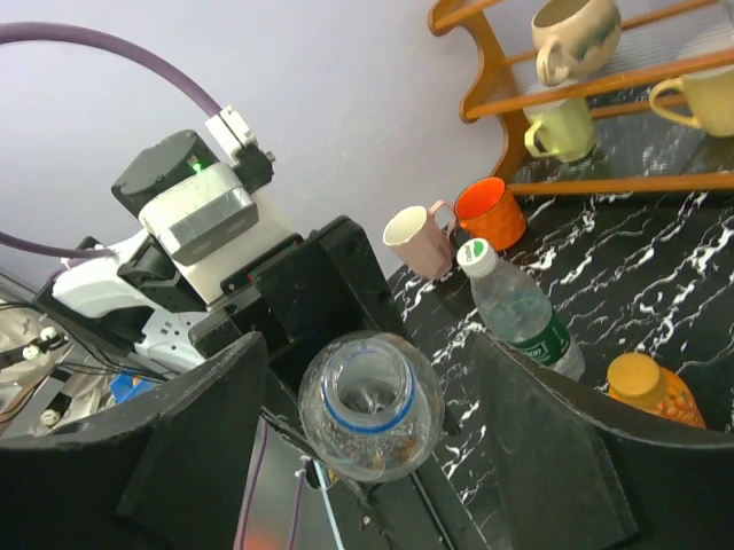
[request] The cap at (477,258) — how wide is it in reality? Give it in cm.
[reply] 3.2
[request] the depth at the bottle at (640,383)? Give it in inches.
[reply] 13.9
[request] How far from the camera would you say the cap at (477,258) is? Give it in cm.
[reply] 39.4
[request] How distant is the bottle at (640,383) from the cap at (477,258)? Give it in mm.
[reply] 162
